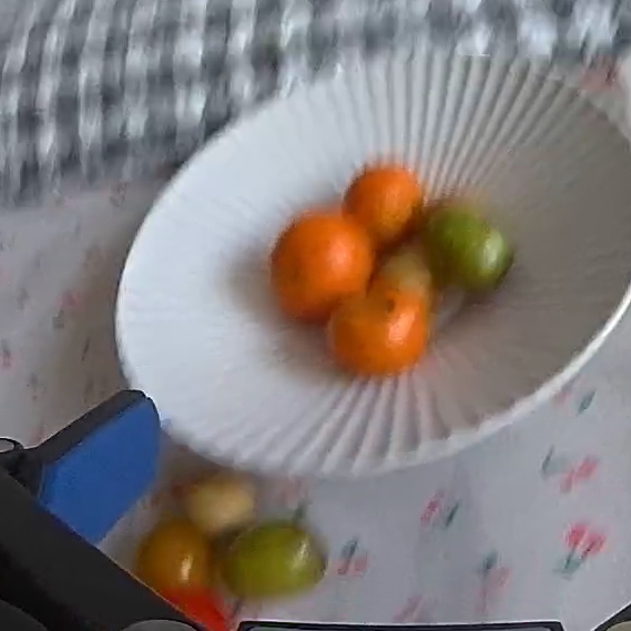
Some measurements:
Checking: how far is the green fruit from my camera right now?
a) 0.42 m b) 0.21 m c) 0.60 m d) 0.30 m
d

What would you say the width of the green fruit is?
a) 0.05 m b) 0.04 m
b

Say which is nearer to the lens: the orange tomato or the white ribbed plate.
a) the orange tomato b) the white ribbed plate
a

